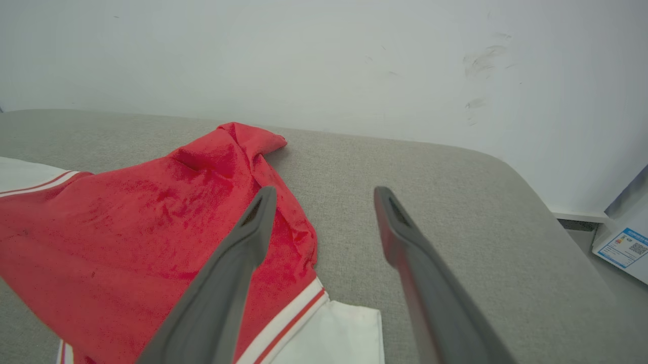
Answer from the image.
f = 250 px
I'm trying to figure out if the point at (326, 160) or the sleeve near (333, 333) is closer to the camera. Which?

the sleeve near (333, 333)

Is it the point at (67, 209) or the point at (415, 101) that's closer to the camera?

the point at (67, 209)

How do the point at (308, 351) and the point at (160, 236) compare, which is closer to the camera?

the point at (308, 351)

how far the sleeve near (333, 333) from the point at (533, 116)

about 67.9 cm

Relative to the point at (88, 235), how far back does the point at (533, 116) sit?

about 35.3 cm

